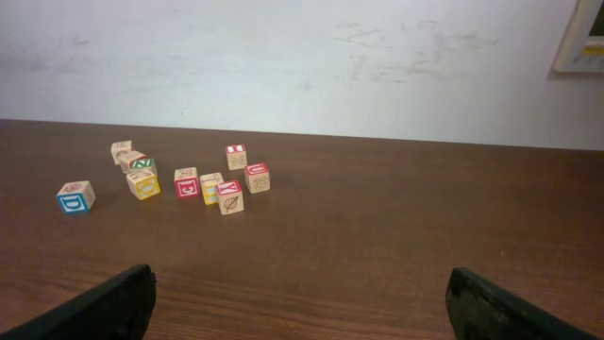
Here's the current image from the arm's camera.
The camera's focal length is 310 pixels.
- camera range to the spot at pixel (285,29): 0.538 m
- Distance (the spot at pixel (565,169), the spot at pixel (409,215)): 0.325 m
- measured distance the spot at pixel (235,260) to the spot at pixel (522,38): 0.556 m
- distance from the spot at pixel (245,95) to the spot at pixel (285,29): 0.148 m
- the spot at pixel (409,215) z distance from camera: 0.398 m
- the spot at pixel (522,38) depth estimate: 0.492 m
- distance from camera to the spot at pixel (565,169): 0.504 m
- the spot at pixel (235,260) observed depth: 0.330 m
